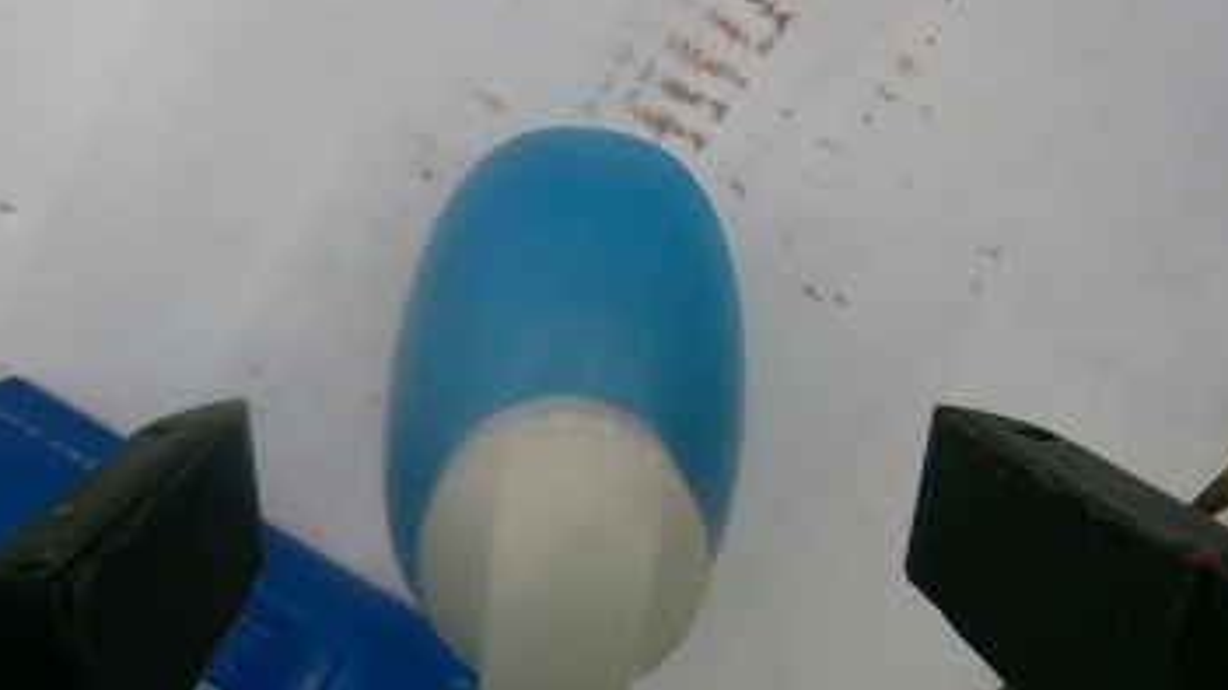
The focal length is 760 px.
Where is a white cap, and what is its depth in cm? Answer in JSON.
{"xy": [565, 555], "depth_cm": 7.7}
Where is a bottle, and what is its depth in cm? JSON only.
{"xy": [565, 394], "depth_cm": 8.9}
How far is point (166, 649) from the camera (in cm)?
7.6
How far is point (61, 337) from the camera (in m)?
0.28
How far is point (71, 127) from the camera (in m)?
0.26
